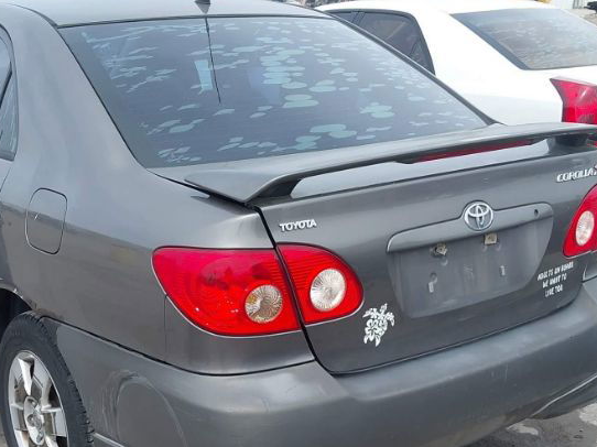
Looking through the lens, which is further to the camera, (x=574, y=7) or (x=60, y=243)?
(x=574, y=7)

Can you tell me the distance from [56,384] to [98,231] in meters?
0.56

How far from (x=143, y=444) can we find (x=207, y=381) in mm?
324

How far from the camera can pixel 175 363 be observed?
234 centimetres

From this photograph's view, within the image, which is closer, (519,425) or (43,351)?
(43,351)

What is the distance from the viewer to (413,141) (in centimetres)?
282

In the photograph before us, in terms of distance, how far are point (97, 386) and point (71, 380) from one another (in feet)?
0.57

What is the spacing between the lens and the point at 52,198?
107 inches

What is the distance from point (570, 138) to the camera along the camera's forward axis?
3.04 metres

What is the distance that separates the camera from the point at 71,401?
271 centimetres

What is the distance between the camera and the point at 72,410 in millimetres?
2709

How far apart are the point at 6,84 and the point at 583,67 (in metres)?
3.66

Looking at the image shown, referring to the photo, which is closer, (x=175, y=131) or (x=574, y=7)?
(x=175, y=131)

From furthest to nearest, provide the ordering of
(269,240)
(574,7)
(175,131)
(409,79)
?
(574,7) → (409,79) → (175,131) → (269,240)

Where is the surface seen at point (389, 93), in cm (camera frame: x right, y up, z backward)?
(32, 47, -341)

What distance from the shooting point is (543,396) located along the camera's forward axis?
2.88 metres

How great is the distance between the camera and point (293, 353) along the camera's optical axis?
7.71 ft

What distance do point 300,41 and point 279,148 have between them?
2.68 feet

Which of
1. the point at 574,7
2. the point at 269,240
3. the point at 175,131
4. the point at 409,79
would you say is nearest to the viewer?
the point at 269,240

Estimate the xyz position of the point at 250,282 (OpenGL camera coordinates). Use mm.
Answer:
(-119, -147, -2284)

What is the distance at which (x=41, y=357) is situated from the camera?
2841 mm

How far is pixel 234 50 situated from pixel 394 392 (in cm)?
143

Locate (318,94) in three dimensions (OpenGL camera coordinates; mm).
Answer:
(67, 441, -3233)
